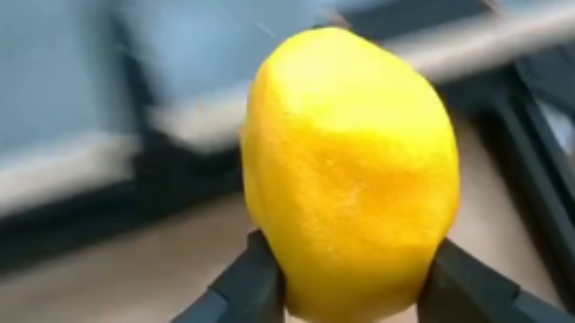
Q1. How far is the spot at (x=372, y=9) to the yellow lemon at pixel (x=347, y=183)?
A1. 156 mm

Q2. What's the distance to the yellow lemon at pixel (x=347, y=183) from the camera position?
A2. 84 mm

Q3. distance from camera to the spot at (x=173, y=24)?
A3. 221 mm

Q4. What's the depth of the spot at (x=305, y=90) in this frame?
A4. 89 mm

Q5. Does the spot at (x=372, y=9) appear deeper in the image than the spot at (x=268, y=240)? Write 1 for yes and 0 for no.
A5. 1

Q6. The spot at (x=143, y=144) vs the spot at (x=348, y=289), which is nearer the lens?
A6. the spot at (x=348, y=289)

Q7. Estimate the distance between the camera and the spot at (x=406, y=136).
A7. 86 mm

